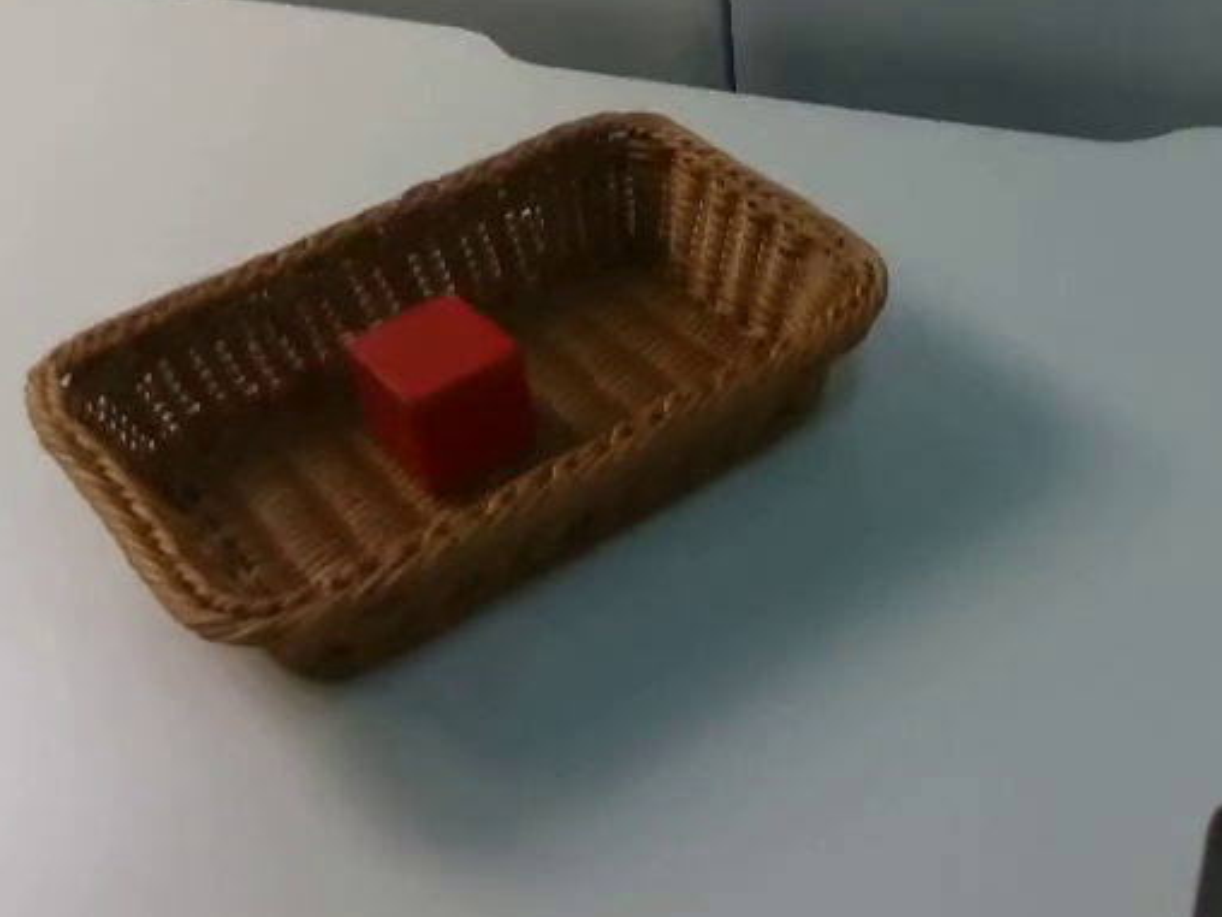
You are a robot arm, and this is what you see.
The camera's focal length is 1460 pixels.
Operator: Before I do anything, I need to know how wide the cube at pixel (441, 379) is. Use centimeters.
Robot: 6.7
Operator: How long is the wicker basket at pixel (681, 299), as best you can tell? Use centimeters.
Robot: 29.4
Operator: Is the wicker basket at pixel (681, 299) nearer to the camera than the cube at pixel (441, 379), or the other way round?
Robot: cube
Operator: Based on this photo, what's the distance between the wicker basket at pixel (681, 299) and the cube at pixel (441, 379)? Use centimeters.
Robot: 14.8
